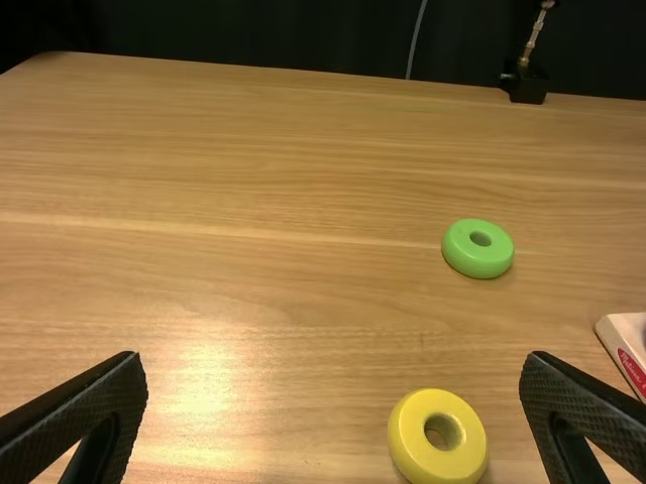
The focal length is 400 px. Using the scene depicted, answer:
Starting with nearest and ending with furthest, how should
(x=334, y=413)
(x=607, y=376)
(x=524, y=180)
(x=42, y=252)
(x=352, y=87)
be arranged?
(x=334, y=413), (x=607, y=376), (x=42, y=252), (x=524, y=180), (x=352, y=87)

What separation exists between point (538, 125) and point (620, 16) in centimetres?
22.9

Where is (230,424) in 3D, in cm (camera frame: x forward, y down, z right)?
(20.3, 9.5, -5.0)

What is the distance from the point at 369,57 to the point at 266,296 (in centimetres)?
47.4

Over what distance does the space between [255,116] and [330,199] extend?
17.3 cm

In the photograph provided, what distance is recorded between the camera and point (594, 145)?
466mm

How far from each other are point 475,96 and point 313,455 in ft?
1.696

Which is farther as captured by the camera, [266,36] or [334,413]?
[266,36]

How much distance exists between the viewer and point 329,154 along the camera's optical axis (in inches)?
15.97

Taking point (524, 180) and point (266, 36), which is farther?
point (266, 36)

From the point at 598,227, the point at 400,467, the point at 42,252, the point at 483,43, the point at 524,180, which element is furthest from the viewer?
the point at 483,43

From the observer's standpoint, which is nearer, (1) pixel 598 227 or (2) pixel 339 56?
(1) pixel 598 227

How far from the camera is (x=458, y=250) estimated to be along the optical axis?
0.944ft

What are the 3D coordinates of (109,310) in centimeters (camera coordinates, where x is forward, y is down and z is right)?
(24.9, 4.5, -13.8)

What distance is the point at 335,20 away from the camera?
22.56 inches

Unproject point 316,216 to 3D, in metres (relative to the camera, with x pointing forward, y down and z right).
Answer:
(0.332, -0.020, -0.008)

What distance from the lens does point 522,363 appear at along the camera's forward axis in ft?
0.795

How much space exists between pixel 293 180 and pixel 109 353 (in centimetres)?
20.8

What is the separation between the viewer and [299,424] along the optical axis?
206 millimetres

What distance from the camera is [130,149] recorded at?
0.386m

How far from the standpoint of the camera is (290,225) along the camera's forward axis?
1.054 feet

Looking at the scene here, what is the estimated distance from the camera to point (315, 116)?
1.532ft

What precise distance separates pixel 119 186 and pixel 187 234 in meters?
0.094
